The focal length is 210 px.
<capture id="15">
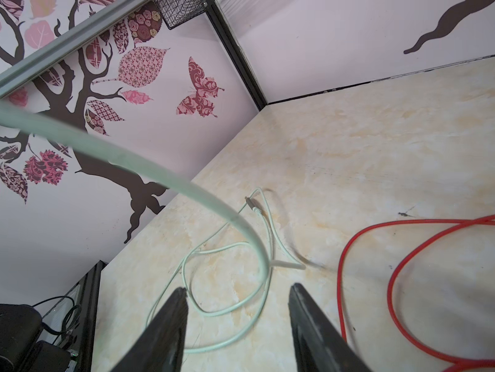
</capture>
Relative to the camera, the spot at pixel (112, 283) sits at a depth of 46.8 cm.
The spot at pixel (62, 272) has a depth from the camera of 57.0 cm.
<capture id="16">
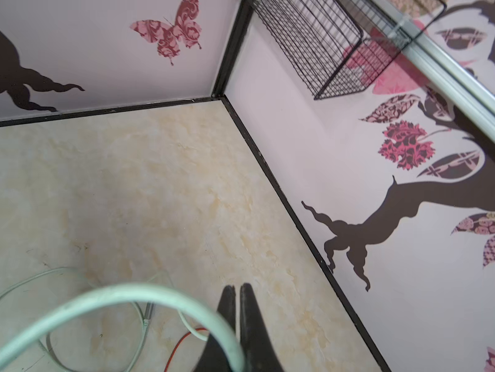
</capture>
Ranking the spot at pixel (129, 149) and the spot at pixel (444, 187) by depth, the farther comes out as the spot at pixel (129, 149).
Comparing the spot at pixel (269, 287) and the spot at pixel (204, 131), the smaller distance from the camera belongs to the spot at pixel (269, 287).
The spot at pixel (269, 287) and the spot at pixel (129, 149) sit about 44.9 cm from each other.
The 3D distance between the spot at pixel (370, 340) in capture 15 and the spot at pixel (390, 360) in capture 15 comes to 1.6 cm.
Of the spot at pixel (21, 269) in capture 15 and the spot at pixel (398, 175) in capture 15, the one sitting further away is the spot at pixel (21, 269) in capture 15.
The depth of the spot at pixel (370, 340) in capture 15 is 17.8 cm.
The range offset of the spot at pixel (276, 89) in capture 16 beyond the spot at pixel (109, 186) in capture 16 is 13.3 cm.
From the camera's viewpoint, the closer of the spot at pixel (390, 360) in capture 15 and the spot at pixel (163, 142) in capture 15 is the spot at pixel (390, 360) in capture 15.
